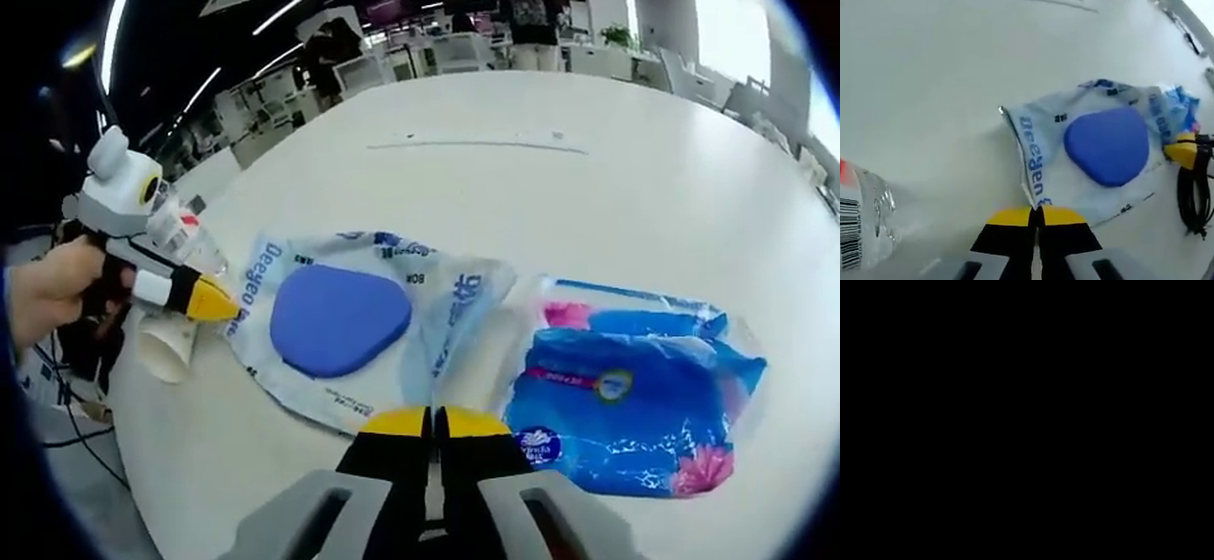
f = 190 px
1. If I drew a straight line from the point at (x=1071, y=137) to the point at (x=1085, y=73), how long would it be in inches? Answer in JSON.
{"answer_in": 3.8}
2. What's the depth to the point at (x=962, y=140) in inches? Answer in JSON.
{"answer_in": 5.3}
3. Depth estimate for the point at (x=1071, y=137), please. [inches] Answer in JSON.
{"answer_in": 5.9}
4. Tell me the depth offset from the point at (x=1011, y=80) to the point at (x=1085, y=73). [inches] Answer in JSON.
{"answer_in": 1.3}
